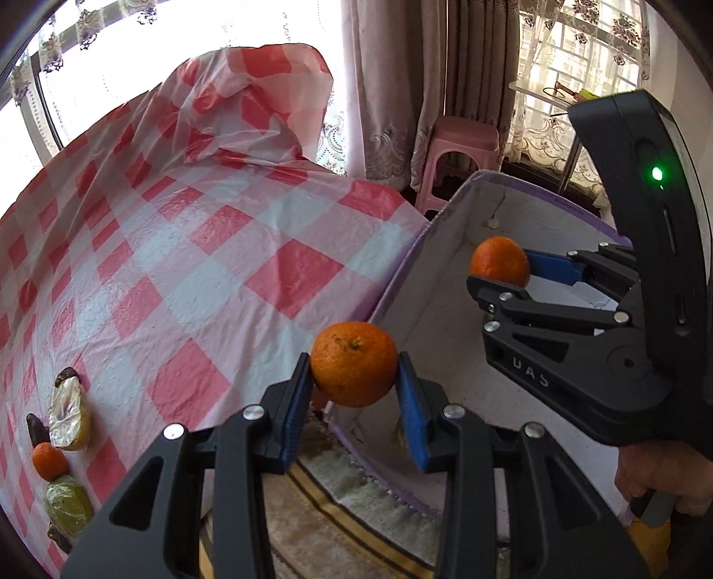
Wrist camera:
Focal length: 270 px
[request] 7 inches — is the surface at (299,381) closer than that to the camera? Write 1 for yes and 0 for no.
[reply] 1
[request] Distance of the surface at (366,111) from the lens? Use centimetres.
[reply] Around 85.2 centimetres.
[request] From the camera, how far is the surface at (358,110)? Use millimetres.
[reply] Around 854 millimetres.
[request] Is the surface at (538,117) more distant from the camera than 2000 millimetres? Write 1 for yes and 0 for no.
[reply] 0
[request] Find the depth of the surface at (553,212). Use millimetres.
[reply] Around 249 millimetres.
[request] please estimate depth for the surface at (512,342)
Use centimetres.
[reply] Around 9.0 centimetres.
